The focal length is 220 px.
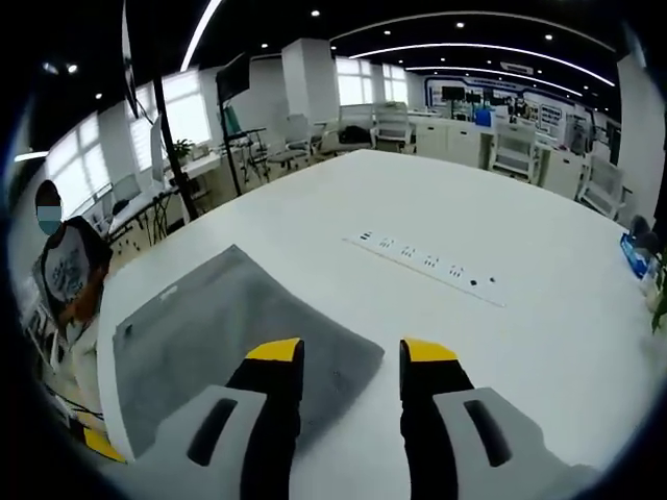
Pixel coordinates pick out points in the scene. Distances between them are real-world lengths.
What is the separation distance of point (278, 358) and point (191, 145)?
3.237 meters

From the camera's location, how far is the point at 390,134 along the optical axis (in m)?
2.491

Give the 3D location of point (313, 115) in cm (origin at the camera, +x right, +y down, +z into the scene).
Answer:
(-60.1, -244.6, 364.2)

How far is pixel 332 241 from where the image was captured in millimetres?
400

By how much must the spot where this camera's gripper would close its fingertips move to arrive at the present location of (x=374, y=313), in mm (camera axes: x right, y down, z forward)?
(25, 30, 134)

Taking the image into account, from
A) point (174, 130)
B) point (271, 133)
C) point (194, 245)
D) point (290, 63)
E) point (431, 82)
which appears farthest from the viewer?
point (431, 82)

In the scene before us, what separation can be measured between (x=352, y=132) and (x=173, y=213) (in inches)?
88.65

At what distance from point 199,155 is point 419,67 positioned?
671.2cm

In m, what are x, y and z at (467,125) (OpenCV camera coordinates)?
(1.464, -1.420, 2.063)

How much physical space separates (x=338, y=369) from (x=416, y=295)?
0.139 metres

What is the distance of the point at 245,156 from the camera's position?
78.38 inches

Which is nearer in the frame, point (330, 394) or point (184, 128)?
point (330, 394)

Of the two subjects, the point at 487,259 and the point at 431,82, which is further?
the point at 431,82

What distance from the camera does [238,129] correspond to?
1.440 meters

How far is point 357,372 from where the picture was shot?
0.200 metres

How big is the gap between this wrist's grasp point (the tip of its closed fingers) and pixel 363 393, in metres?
0.104

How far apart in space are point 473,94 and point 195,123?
6676 millimetres

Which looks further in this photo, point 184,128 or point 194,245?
point 184,128

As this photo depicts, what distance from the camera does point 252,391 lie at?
0.199 ft

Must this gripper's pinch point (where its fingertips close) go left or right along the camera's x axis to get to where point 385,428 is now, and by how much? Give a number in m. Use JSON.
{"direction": "right", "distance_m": 0.025}

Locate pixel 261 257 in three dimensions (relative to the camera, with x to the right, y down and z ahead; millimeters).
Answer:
(-152, 25, 380)

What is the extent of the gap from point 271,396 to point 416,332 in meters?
0.207

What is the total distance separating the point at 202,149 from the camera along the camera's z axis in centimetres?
222.3

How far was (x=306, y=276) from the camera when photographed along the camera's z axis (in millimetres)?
329

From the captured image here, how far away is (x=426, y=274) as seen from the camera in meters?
0.304

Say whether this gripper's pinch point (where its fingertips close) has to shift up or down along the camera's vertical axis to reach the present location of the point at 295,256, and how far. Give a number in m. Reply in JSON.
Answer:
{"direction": "up", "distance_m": 0.034}

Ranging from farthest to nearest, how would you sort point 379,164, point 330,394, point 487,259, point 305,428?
point 379,164 → point 487,259 → point 330,394 → point 305,428
